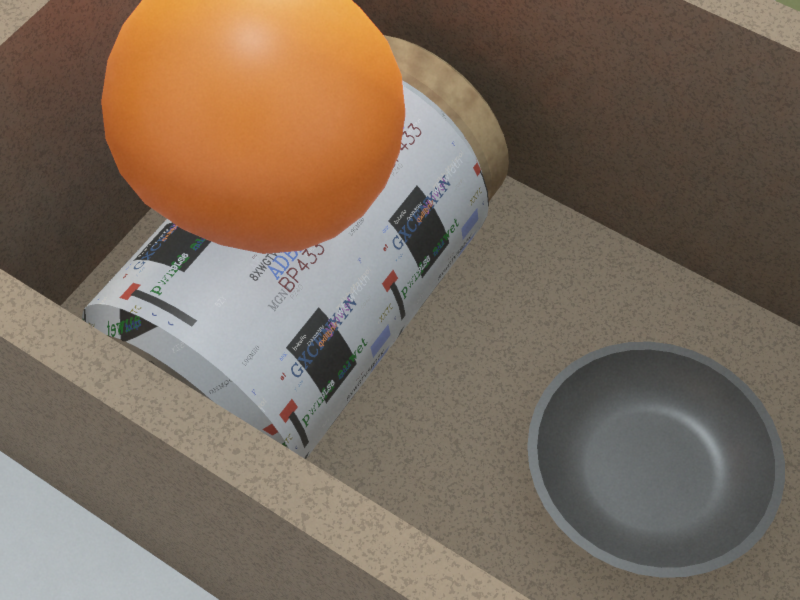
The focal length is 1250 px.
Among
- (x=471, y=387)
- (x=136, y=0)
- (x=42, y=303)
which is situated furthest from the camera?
(x=471, y=387)

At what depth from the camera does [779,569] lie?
15.22 inches

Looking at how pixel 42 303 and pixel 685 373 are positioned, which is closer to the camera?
pixel 42 303

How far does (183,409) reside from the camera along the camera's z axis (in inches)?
11.22

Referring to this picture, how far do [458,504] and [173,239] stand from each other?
123 mm

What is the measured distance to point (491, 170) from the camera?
405 mm

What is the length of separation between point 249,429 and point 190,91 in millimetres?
80

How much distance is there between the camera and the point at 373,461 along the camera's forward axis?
40.5 cm

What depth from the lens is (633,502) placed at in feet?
1.292

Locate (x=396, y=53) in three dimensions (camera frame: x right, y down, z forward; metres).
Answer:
(-0.001, -0.078, 0.395)

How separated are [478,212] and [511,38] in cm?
5.8

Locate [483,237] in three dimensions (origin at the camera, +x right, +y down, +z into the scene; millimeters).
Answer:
(30, -23, 450)

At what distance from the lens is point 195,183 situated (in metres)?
0.299

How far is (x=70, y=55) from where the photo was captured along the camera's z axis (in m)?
0.371

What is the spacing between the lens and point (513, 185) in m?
0.462

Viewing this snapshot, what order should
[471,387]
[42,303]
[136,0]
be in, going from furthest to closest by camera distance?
[471,387] > [136,0] > [42,303]

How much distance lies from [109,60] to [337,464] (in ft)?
0.509

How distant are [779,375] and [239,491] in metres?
0.220

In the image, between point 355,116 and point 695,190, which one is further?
point 695,190

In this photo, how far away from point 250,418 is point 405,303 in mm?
65

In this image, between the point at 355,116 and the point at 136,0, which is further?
the point at 136,0

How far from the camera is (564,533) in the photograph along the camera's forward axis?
39.3 centimetres

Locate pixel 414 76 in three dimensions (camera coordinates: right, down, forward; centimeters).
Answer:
(0.5, -7.0, 39.0)
